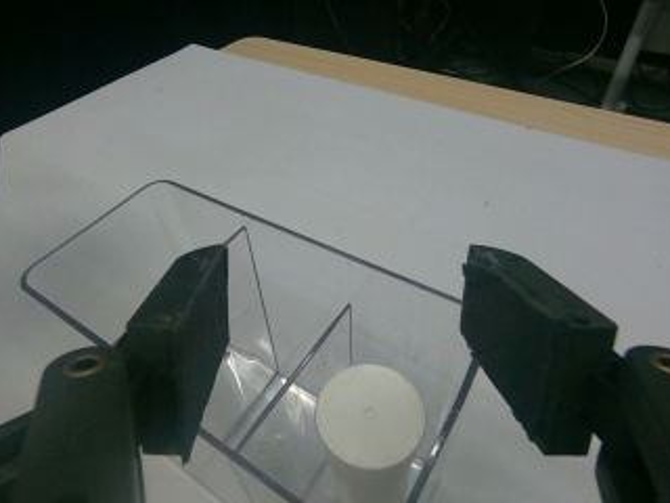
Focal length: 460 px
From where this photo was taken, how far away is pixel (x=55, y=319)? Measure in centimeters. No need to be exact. Looks like 25 cm.
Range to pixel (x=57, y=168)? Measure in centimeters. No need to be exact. I'd estimate 36 cm.
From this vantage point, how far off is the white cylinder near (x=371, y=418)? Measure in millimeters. Roughly 121 mm.
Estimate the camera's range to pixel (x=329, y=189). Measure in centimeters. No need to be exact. Pixel (x=329, y=189) sits about 32 cm away.
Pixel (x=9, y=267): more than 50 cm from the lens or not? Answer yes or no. no
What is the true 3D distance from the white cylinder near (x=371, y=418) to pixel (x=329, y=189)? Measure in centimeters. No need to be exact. They're about 22 cm apart.
